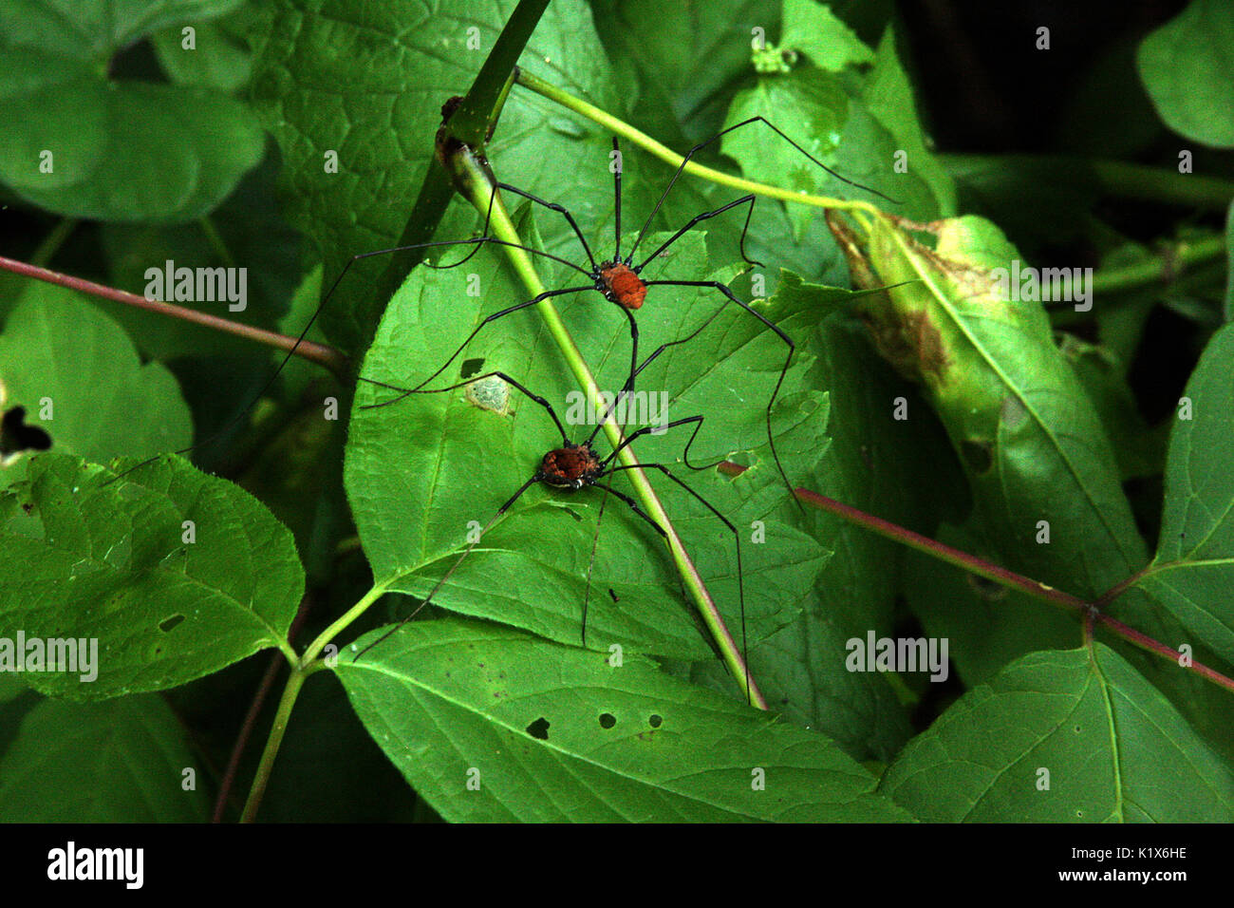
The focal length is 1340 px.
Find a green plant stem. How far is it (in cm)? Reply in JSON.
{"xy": [609, 426], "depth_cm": 16.2}
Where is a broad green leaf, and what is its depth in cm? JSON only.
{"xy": [588, 738], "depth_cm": 15.0}
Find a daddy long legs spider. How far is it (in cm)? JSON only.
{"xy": [627, 270], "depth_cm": 17.0}
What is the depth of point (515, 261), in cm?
15.9
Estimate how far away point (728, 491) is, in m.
0.167
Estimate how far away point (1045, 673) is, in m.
0.167
